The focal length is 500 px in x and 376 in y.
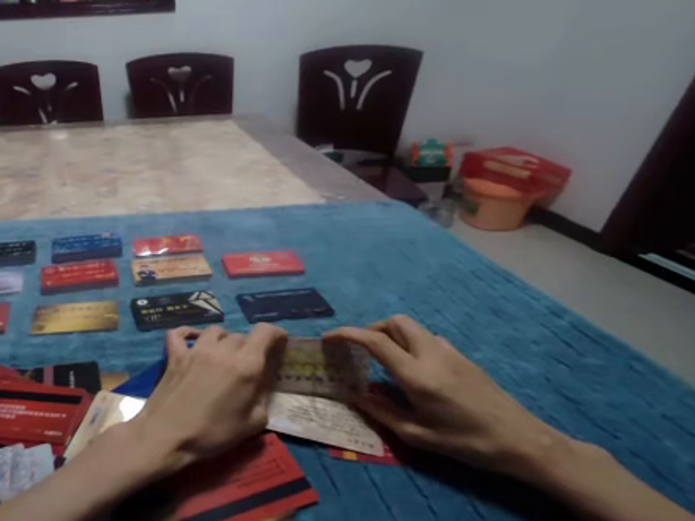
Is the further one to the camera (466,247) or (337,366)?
(466,247)

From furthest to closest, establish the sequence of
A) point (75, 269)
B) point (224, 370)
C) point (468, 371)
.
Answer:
point (75, 269) > point (468, 371) > point (224, 370)

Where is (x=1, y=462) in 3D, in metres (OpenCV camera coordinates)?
(-0.218, 0.181, 0.284)

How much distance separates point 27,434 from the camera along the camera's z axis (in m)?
0.31

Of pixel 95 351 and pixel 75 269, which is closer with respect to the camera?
pixel 95 351

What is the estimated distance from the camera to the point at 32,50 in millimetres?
1470

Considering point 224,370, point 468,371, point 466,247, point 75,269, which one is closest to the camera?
point 224,370

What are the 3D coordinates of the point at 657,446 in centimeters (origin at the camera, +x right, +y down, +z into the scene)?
(19.1, 16.4, 45.7)

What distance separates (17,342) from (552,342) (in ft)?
1.59

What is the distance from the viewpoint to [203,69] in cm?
176.2

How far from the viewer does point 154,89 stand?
1.71 metres

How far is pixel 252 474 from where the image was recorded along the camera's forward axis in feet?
1.09

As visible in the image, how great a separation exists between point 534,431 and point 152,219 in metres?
0.54

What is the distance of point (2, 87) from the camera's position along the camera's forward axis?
1.47m

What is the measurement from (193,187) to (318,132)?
124.5 centimetres

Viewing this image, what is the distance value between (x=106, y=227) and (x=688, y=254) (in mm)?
2385

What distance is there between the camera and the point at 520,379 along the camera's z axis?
0.50 metres

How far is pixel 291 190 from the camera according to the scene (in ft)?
2.84

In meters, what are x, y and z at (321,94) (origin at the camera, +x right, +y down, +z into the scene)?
(-0.090, -0.825, 1.913)

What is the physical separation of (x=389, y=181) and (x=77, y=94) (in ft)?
4.21

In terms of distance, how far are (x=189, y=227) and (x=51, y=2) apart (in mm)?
1588

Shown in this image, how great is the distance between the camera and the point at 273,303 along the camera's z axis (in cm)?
52.8
